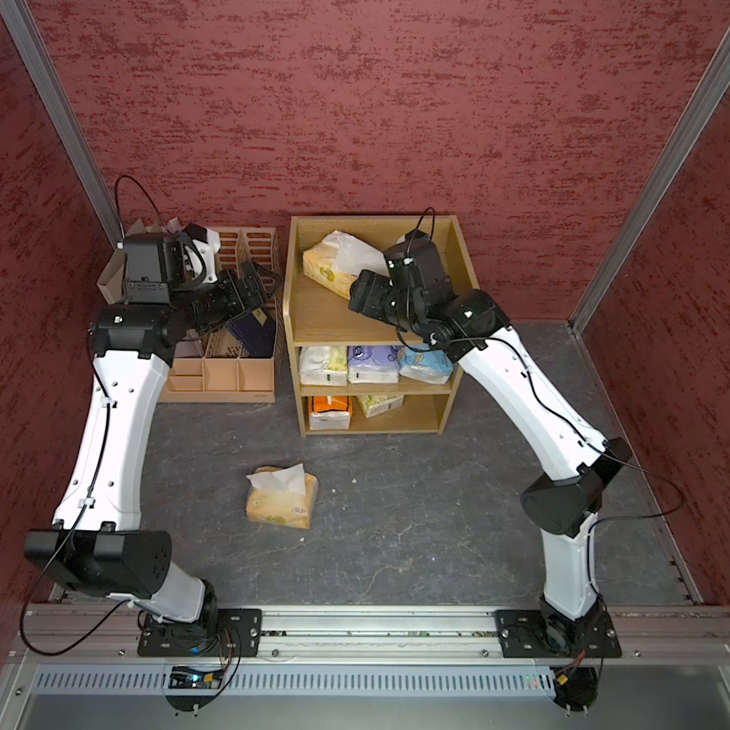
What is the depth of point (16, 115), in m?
0.74
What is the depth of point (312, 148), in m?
0.90
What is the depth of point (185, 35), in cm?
74.7
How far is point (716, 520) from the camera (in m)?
0.80
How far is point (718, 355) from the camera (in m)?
0.81
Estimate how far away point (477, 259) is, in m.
1.13
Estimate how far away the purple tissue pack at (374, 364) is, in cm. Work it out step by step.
Physical size ~ 10.5 cm
Edges: (347, 364), (401, 364)
Size in the image = 401 - 347 = 54 px
Focal length ~ 440 px
Distance from the camera = focal length * physical size / size in the image = 440 * 10.5 / 54 = 85.6 cm
